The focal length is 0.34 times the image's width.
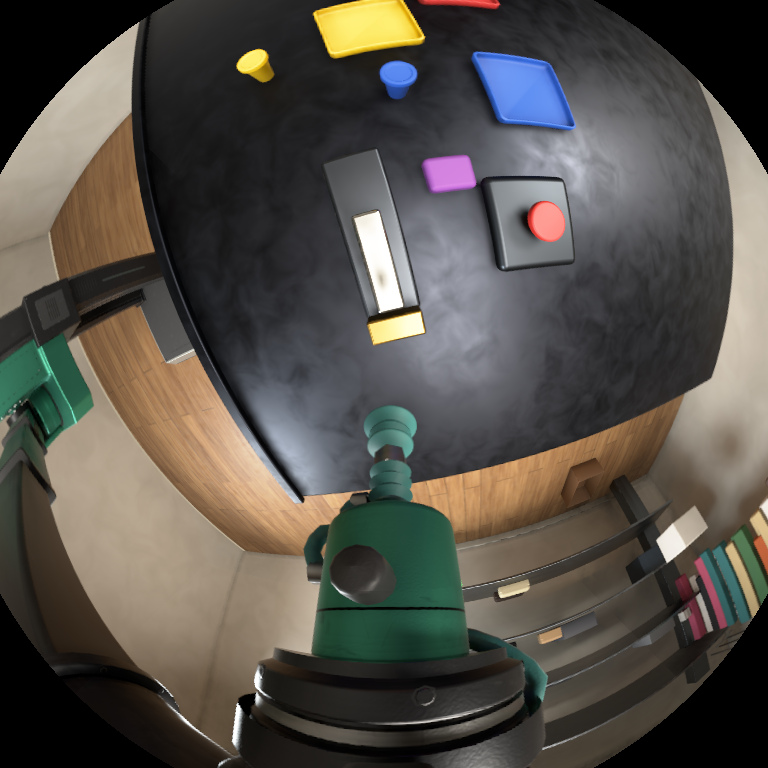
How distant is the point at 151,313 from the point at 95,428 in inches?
68.44

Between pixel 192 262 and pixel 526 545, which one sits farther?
pixel 526 545

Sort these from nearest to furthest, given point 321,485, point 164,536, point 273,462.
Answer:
1. point 273,462
2. point 321,485
3. point 164,536

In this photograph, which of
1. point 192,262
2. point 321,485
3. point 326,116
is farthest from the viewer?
point 321,485

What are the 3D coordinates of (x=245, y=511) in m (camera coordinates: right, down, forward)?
(-1.421, 1.308, 2.229)

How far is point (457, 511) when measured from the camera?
6.872 ft

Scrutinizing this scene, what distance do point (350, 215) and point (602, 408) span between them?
0.644m

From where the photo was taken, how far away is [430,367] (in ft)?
1.389

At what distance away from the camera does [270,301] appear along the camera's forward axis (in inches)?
14.46

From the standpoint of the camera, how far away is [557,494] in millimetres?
2055

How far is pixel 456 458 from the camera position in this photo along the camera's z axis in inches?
20.97

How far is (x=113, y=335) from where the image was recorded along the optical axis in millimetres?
1238

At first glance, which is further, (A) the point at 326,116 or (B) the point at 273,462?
(B) the point at 273,462

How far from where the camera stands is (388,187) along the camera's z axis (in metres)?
0.273

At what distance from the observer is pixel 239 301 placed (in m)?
0.365

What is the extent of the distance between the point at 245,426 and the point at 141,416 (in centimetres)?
222.2

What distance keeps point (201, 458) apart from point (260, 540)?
4.884 feet

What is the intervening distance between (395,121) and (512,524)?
3.086m

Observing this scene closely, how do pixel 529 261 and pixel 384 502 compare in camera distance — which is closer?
pixel 384 502

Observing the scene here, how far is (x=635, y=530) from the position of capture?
51.72 inches

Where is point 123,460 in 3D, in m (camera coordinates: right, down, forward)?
(-2.574, 0.756, 1.612)

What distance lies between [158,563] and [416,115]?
3522 mm

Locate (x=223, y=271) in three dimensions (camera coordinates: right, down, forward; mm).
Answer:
(-254, -178, 338)
